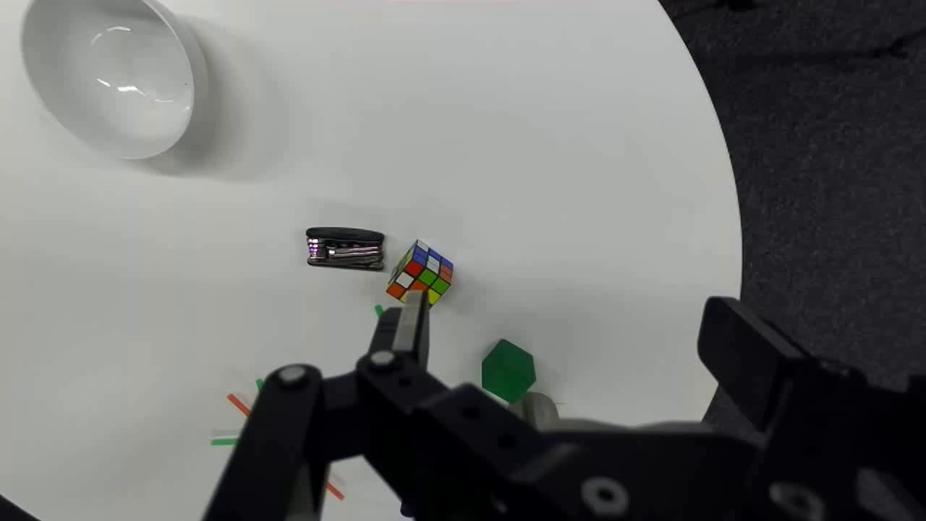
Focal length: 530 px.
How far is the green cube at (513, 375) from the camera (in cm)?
70.7
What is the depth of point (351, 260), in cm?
60.6
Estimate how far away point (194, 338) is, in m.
0.687
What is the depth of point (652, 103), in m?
0.536
